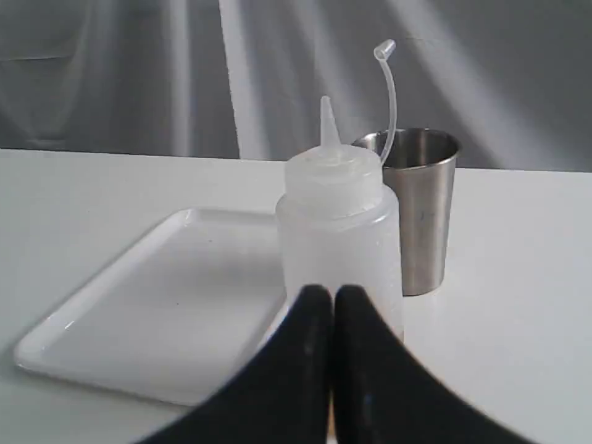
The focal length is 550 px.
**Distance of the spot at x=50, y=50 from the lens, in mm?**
~1319 mm

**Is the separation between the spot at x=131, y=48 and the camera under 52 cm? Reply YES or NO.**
NO

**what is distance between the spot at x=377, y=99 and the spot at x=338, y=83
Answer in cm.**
~8.9 cm

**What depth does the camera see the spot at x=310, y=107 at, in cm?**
~118.8 cm

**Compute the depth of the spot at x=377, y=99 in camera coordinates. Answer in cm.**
~113.6 cm

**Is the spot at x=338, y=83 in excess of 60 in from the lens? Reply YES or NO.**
NO

